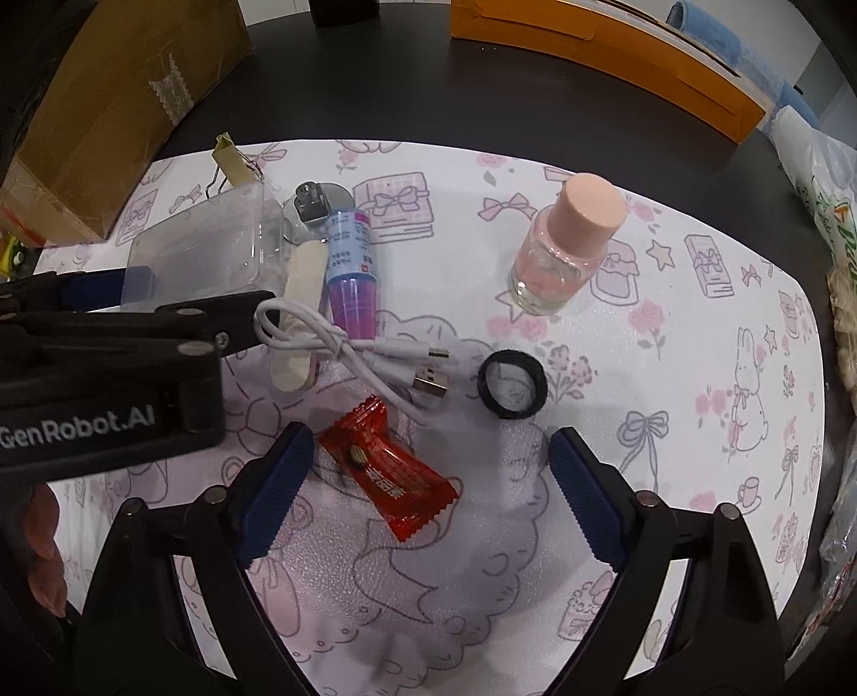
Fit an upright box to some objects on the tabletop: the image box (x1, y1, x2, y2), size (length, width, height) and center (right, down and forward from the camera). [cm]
- pink glass bottle: [509, 173, 627, 315], [2.4, 2.4, 6.0], [4.3, -3.0, 10.4] cm

